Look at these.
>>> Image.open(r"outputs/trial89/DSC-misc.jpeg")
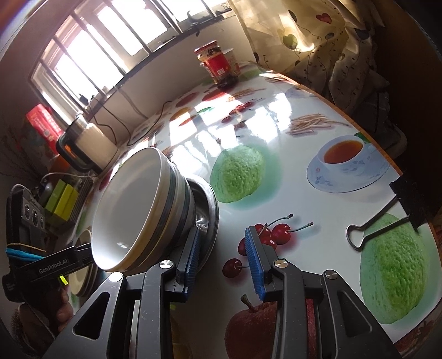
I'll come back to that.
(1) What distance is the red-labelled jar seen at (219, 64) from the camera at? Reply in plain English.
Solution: Maybe 0.337 m.
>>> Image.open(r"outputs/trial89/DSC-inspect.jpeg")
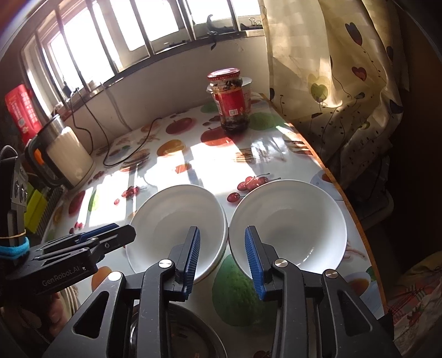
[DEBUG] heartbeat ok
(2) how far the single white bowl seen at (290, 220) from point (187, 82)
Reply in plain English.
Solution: 0.508 m
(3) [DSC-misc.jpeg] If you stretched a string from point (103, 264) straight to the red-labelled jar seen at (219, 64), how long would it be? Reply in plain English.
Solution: Approximately 0.443 m.
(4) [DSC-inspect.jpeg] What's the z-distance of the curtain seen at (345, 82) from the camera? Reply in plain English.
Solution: I'd say 0.289 m.
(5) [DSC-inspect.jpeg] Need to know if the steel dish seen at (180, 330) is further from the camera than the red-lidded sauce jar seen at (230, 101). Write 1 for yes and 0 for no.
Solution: 0
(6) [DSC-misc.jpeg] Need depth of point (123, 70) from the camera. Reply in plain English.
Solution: Close to 0.483 m.
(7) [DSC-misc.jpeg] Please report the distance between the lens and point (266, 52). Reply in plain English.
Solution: Around 0.396 m.
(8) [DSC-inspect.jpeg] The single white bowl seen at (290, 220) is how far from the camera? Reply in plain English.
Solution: 0.169 m or so.
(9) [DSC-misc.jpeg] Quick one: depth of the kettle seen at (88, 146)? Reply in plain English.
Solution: I'd say 0.448 m.
